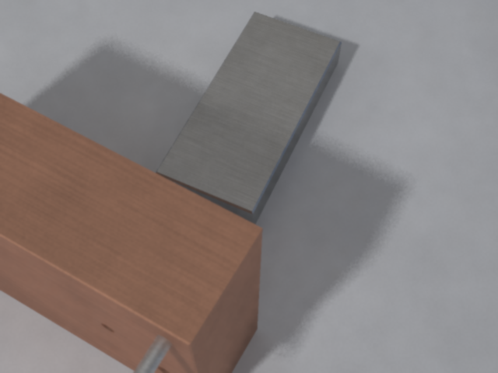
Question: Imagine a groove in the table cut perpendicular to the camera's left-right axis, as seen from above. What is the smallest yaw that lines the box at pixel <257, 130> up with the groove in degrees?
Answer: 24

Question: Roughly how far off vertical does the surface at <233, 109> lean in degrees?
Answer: 90

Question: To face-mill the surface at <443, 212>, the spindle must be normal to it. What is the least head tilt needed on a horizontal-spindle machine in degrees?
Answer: 90

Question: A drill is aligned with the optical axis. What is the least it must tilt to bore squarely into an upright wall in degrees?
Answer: 61

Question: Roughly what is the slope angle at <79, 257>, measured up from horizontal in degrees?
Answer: 0

